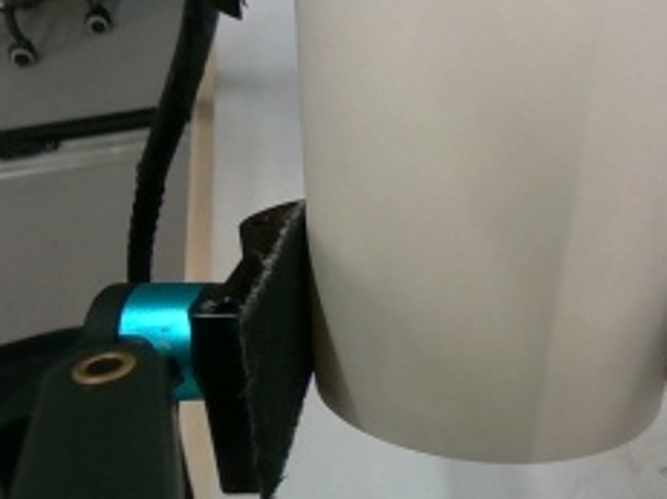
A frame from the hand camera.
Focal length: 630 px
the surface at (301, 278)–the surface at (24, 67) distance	1.98 metres
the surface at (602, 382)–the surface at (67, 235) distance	1.41 metres
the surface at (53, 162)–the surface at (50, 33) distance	0.60 metres
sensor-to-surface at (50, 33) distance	1.95 metres
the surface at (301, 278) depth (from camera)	0.10 metres
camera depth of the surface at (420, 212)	0.08 metres
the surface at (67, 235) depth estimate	1.37 metres
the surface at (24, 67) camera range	1.84 metres
